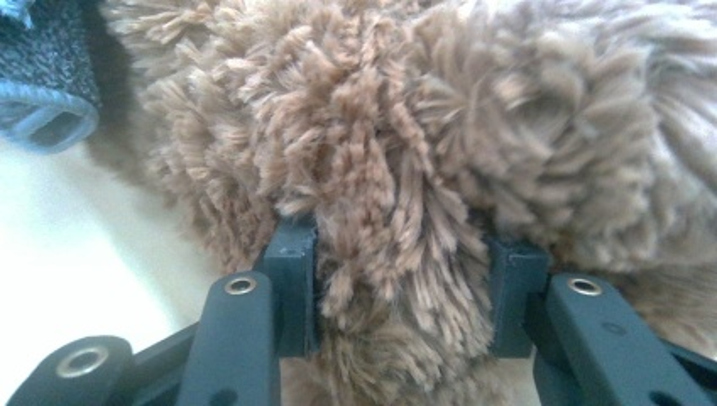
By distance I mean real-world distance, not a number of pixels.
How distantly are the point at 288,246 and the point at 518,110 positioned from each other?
0.053 metres

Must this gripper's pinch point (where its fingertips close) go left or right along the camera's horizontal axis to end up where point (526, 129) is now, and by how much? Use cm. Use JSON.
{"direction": "right", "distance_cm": 2.3}

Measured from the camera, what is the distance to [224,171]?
9.6cm

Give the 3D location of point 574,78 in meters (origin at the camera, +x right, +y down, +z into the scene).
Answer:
(0.039, -0.022, 0.066)

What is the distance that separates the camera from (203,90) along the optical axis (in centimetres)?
9.4

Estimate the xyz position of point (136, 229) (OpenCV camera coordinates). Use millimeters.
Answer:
(-107, 13, 177)

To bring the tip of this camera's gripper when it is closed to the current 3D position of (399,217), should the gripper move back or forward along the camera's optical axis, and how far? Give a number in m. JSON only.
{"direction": "back", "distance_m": 0.035}

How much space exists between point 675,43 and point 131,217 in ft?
0.686

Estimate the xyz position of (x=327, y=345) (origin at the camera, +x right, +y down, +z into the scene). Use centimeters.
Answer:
(-0.7, 3.4, 8.6)

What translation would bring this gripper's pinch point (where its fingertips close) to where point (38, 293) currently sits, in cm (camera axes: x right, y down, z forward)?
(-14.0, 3.1, 3.7)

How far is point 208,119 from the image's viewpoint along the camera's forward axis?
0.315ft

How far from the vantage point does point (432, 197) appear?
0.078m

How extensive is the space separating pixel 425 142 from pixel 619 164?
0.035 m

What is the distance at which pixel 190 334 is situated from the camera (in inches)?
2.60

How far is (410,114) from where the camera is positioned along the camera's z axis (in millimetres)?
75

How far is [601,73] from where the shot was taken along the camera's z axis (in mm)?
65

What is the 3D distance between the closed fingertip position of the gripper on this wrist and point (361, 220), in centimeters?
3.5

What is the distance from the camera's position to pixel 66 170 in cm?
20.6

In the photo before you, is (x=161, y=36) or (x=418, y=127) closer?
(x=418, y=127)

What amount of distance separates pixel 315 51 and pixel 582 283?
0.072m

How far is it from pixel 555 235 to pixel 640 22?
41 millimetres

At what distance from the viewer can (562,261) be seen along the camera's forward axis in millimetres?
77
